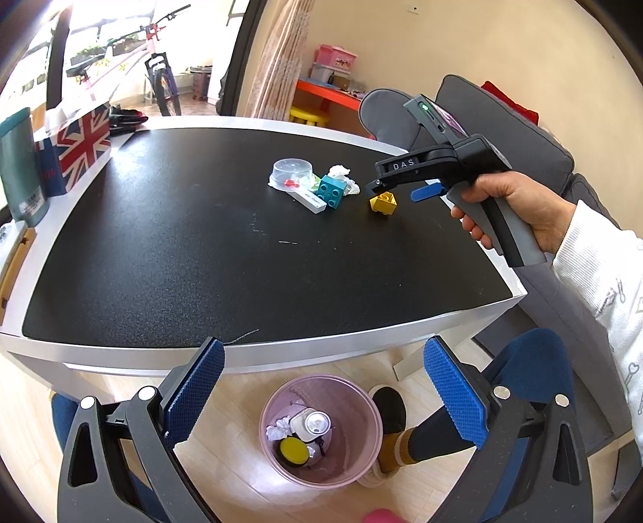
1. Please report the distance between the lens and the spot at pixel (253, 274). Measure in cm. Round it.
Depth: 21 cm.
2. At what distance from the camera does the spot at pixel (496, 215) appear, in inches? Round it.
Depth: 8 in.
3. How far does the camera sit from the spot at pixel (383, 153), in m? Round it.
Roughly 0.55 m.
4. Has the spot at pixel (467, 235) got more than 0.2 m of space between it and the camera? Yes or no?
Yes.
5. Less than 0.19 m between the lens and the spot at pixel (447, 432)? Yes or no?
No.
